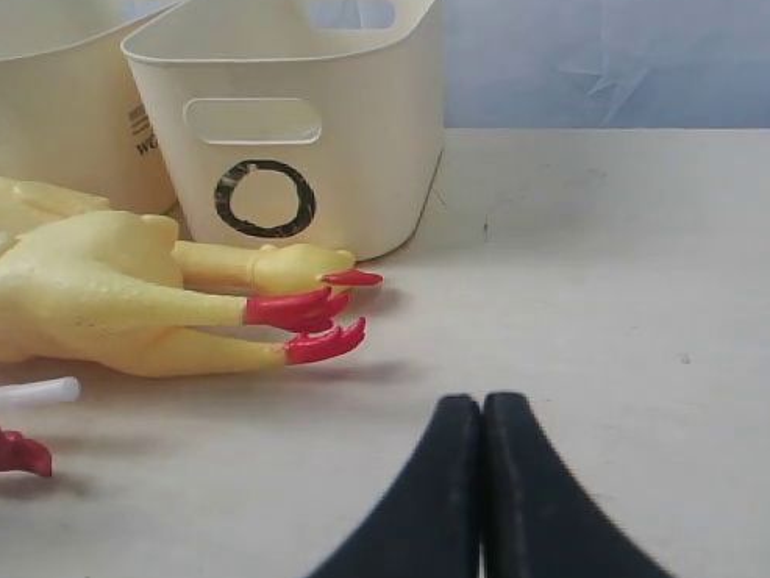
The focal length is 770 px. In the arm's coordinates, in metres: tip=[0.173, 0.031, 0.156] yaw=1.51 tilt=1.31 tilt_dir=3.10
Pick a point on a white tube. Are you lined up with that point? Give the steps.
White tube: pixel (63, 389)
Going straight down, the gripper lands: below the image
Error right in the image ≈ -0.213 m
Error up in the image ≈ 0.194 m
Image right, in the arm's axes = (cos(yaw), sin(yaw)) = (cos(1.51), sin(1.51)) = (0.061, 0.998)
Image up, in the arm's axes = (-sin(yaw), cos(yaw)) = (-0.998, 0.061)
Move = error right * image right + error up * image up = -0.213 * (0.061, 0.998) + 0.194 * (-0.998, 0.061) = (-0.207, -0.201) m
New position = tip + move = (0.173, 0.031) + (-0.207, -0.201) = (-0.034, -0.170) m
Distance to move = sqrt((-0.207)^2 + (-0.201)^2) = 0.289 m
Lined up (within 0.02 m)? 0.289 >= 0.02, so no
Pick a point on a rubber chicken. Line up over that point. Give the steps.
Rubber chicken: pixel (86, 280)
Going straight down, the gripper lands: below the image
Error right in the image ≈ -0.196 m
Error up in the image ≈ 0.220 m
Image right, in the arm's axes = (cos(yaw), sin(yaw)) = (cos(1.51), sin(1.51)) = (0.061, 0.998)
Image up, in the arm's axes = (-sin(yaw), cos(yaw)) = (-0.998, 0.061)
Move = error right * image right + error up * image up = -0.196 * (0.061, 0.998) + 0.220 * (-0.998, 0.061) = (-0.232, -0.182) m
New position = tip + move = (0.173, 0.031) + (-0.232, -0.182) = (-0.059, -0.151) m
Distance to move = sqrt((-0.232)^2 + (-0.182)^2) = 0.295 m
Lined up already (within 0.02 m)? 0.295 >= 0.02, so no
